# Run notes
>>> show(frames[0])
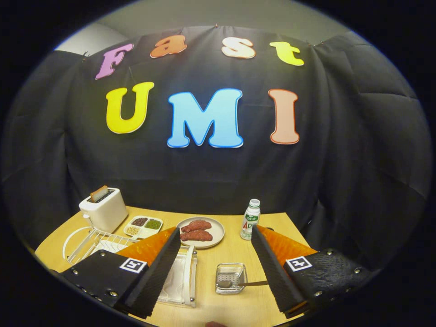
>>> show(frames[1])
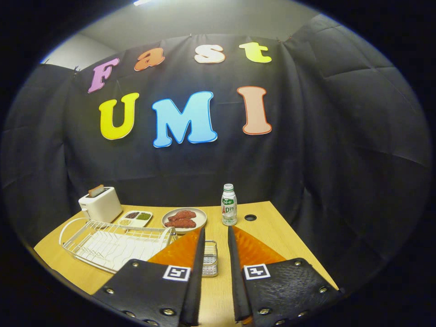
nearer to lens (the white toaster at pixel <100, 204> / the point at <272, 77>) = white toaster at pixel <100, 204>
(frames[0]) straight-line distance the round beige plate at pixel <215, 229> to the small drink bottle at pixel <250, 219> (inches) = 7.0
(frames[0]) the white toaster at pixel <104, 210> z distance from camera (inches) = 16.9
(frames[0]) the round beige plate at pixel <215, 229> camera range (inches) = 21.8
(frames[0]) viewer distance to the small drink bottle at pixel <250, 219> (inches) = 18.2
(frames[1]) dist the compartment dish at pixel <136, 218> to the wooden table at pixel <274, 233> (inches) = 23.8
